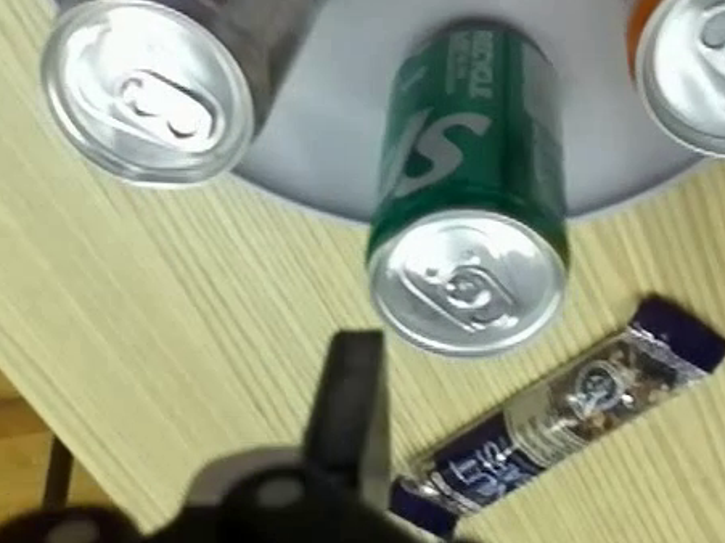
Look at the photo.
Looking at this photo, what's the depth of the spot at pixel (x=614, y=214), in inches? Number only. 16.6
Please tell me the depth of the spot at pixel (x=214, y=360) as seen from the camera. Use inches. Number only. 19.6
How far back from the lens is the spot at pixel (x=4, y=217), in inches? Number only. 18.3
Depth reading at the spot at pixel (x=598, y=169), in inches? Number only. 15.9
